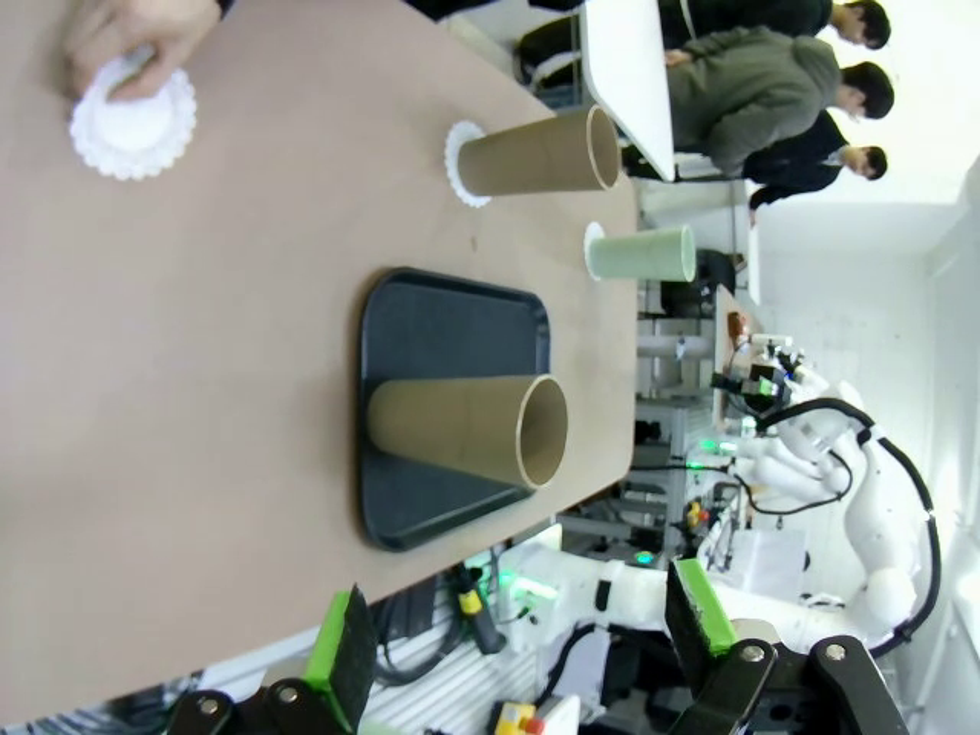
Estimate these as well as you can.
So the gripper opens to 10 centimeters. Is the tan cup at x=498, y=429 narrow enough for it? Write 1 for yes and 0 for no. 1
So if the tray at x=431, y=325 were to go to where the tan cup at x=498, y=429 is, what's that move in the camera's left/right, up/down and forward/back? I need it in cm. right by 6.4 centimeters; down by 8.7 centimeters; back by 15.7 centimeters
